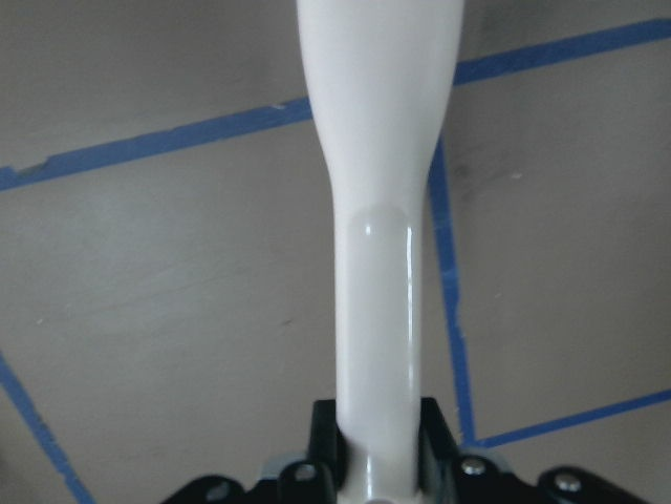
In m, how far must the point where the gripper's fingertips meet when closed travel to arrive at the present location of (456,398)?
0.164

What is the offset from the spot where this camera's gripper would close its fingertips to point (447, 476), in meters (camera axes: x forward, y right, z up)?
(-0.048, 0.013, 0.006)

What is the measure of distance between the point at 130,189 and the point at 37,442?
0.551 feet

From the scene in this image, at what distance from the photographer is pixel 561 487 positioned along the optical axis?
0.103m

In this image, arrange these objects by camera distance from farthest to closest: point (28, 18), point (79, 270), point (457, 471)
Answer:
1. point (79, 270)
2. point (28, 18)
3. point (457, 471)

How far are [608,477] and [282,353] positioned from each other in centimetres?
27.2

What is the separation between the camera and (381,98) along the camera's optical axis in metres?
0.114

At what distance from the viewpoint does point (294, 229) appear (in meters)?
0.245

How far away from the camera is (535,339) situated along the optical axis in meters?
0.296

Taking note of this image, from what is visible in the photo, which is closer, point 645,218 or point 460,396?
point 645,218

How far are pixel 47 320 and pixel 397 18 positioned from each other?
23.1cm

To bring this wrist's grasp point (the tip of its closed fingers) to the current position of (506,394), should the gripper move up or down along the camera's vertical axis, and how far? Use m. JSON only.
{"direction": "down", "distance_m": 0.032}

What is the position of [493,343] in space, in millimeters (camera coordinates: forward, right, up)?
(293, 94, -54)

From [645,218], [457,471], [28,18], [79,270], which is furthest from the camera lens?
[645,218]

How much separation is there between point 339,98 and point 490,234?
170 mm

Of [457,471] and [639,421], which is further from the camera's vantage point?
[639,421]

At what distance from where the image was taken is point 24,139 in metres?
0.211

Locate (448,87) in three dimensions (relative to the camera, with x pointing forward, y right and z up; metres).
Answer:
(0.122, 0.028, 0.042)

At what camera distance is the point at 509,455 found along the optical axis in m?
0.336

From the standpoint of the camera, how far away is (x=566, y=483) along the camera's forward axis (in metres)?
0.103

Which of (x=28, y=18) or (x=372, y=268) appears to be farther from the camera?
(x=28, y=18)

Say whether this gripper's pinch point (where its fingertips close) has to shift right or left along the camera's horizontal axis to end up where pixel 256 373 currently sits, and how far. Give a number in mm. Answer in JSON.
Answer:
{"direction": "left", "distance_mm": 58}

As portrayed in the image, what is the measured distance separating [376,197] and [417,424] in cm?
6.4

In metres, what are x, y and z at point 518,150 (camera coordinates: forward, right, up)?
(0.243, 0.091, 0.051)

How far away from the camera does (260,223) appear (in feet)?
0.793

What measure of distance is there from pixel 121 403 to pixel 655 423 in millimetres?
357

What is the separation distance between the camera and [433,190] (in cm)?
24.6
